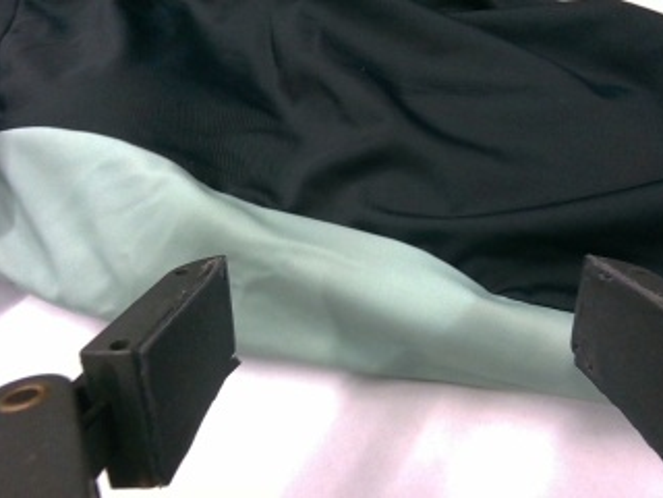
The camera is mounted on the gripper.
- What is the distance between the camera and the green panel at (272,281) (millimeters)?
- That's 147 mm.
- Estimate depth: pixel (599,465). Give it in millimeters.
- The camera is 130 mm from pixel (599,465).
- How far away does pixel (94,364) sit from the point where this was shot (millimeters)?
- Around 68 mm.
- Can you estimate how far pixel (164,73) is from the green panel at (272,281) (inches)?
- 4.4 in
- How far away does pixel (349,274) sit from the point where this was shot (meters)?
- It's roughly 0.142 m from the lens.
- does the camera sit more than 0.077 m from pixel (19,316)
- yes
